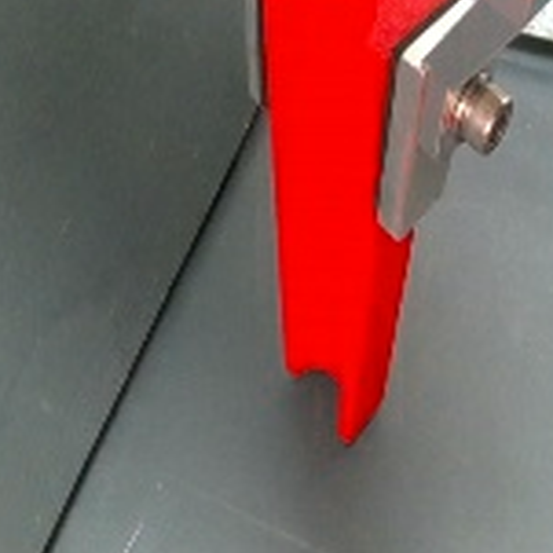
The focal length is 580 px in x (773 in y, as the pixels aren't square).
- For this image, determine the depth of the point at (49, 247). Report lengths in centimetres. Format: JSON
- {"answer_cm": 23.8}
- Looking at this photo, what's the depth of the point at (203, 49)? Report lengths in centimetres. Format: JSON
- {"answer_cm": 30.2}
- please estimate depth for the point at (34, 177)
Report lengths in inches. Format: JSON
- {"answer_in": 9.4}
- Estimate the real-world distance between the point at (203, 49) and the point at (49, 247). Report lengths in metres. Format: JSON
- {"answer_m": 0.116}
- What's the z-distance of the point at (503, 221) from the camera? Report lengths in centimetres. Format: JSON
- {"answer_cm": 28.6}
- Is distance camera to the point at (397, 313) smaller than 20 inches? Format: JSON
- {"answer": true}
